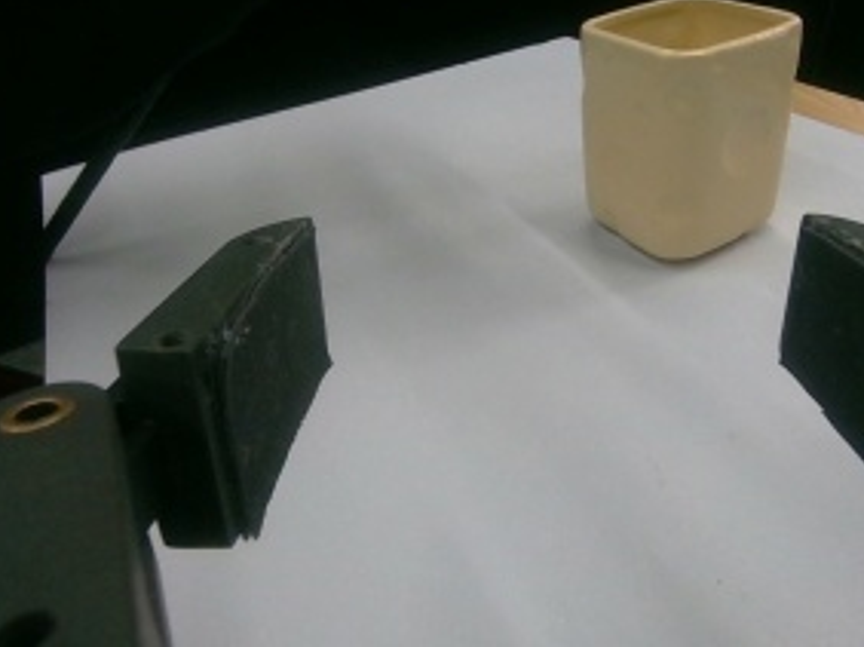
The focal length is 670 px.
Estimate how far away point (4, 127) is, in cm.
37.6
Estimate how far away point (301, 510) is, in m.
0.24
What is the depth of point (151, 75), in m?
0.38
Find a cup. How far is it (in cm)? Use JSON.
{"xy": [687, 118], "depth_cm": 29.2}
